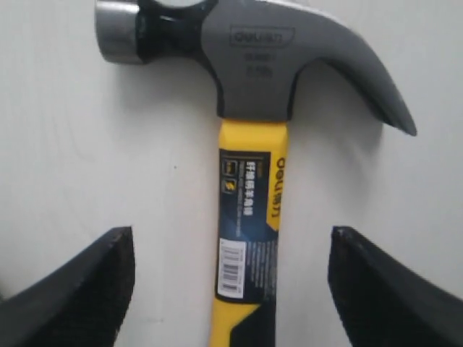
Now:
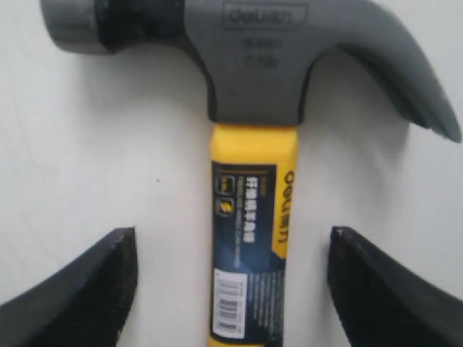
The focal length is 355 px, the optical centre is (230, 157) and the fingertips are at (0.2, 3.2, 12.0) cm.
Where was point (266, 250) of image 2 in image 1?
[262, 222]
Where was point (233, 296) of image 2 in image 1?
[234, 260]
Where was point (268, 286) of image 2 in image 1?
[263, 253]
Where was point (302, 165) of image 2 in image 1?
[294, 159]
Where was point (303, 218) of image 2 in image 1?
[295, 204]
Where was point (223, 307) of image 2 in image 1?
[227, 271]
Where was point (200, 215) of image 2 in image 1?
[209, 198]
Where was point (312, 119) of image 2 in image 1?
[301, 120]
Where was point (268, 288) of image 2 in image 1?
[263, 255]
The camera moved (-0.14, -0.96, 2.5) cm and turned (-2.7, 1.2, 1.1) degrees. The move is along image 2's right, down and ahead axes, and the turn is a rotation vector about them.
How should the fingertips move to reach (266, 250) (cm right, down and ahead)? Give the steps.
In image 1: (262, 222)
Lens distortion: small
Corrected for the turn = (262, 222) rotated by (2.7, -1.2, -1.1) degrees = (255, 204)
Shift in y = 204 - 250 = -46 px
Pixels from centre = 204 - 157 = 47 px
Depth = (focal length * move down - pixels from centre * move ahead) / shift = (355 * (-0.96) - 47 * 2.5) / (-46) = (-340.8 - 117.5) / (-46) = -458.3 / (-46) = 10.0 cm
Right of the camera = (x - centre x) * depth / focal length = (266 - 230) * 10.0 / 355 = 1.0 cm
Down from the camera = (y - centre y) * depth / focal length = (250 - 157) * 10.0 / 355 = 2.6 cm
From the fingertips = (right, down, depth) - fingertips = (1.0, 2.6, 10.0) - (0.2, 3.2, 12.0) = (0.8, -0.6, -2.0) cm
If I closed now, would that point be between the fingertips? maybe
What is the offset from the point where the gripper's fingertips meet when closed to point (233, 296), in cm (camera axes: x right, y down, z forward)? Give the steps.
In image 1: (234, 260)
Lens distortion: small
Corrected for the turn = (234, 260) rotated by (2.7, -1.2, -1.1) degrees = (228, 242)
Shift in y = 242 - 296 = -54 px
Pixels from centre = 242 - 157 = 85 px
Depth = (focal length * move down - pixels from centre * move ahead) / shift = (355 * (-0.96) - 85 * 2.5) / (-54) = (-340.8 - 212.5) / (-54) = -553.3 / (-54) = 10.2 cm
Right of the camera = (x - centre x) * depth / focal length = (233 - 230) * 10.2 / 355 = 0.1 cm
Down from the camera = (y - centre y) * depth / focal length = (296 - 157) * 10.2 / 355 = 4.0 cm
From the fingertips = (right, down, depth) - fingertips = (0.1, 4.0, 10.2) - (0.2, 3.2, 12.0) = (-0.1, 0.8, -1.8) cm
If I closed now, would that point be between the fingertips? yes
